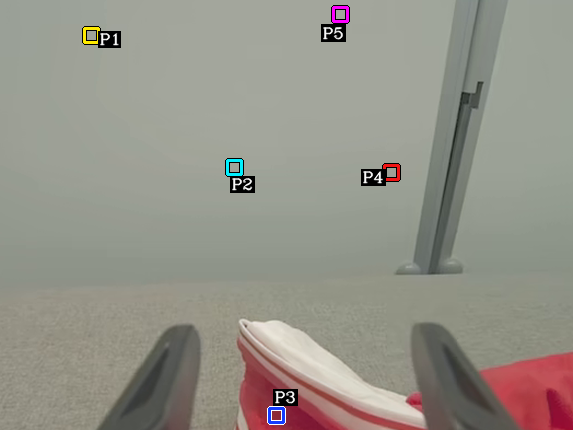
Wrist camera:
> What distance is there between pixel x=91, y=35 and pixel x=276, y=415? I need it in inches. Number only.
21.9
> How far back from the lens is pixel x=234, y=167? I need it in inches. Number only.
29.0
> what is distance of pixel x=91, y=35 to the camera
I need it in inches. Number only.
26.2
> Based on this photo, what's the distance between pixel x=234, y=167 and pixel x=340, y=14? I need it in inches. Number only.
9.0
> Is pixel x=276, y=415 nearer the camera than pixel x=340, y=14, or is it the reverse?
pixel x=276, y=415
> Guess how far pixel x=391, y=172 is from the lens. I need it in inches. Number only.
30.1
